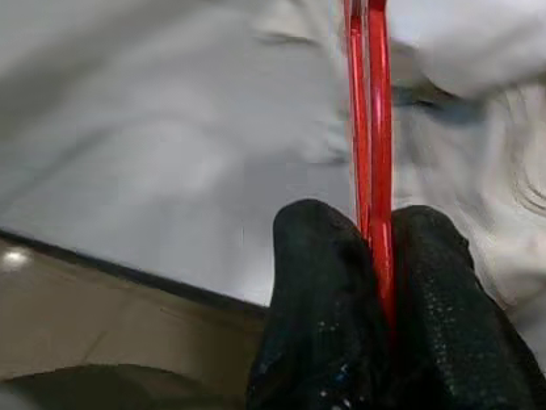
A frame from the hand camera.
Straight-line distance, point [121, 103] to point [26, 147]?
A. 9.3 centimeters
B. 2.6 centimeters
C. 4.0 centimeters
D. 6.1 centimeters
D. 6.1 centimeters
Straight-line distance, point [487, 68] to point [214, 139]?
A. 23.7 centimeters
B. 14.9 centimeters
B. 14.9 centimeters
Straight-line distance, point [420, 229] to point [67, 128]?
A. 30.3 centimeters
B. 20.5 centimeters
A. 30.3 centimeters
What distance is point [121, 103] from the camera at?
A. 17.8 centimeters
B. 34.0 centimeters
B. 34.0 centimeters
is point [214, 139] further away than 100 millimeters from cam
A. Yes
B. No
A. Yes
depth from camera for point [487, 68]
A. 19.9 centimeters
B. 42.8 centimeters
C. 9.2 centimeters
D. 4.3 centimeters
A. 19.9 centimeters
